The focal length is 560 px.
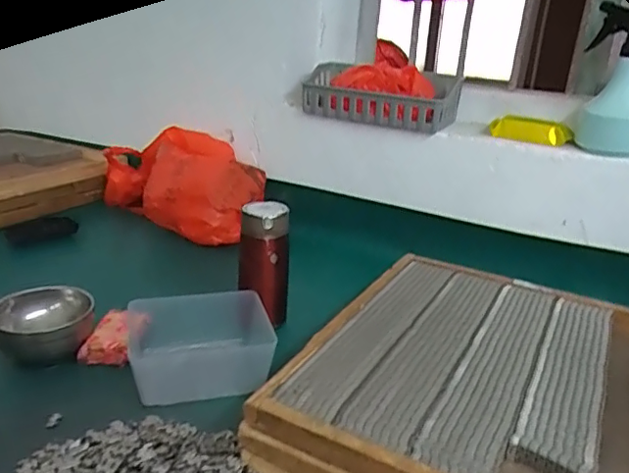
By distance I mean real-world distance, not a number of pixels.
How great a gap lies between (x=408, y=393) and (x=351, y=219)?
58.3cm

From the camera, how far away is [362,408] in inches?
18.62

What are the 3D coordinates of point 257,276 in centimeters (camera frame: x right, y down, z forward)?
(-7.3, 5.1, 70.8)

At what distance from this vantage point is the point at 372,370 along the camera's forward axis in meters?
0.526

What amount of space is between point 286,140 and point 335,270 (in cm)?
27.2

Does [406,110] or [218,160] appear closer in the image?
[406,110]

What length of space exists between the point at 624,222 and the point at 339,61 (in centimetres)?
55.7

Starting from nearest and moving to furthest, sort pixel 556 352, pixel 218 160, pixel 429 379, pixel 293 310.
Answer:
pixel 429 379, pixel 556 352, pixel 218 160, pixel 293 310

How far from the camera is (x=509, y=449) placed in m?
0.450

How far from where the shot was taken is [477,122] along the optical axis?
0.977m

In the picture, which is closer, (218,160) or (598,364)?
(598,364)

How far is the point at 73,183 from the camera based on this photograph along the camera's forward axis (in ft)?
3.816

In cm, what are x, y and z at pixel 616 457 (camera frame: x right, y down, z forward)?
(25.5, 18.6, 46.9)

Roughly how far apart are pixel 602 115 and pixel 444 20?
36.5cm

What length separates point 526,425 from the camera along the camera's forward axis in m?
0.467

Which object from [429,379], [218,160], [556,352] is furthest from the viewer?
[218,160]

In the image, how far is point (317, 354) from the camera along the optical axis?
554mm

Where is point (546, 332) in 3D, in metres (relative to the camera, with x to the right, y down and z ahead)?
(0.255, 0.105, 0.612)

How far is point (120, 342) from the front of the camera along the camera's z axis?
0.651m

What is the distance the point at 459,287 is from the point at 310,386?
29.4 centimetres

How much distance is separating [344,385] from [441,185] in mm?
512

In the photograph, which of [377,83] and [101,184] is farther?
[101,184]

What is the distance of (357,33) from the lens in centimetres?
104.4
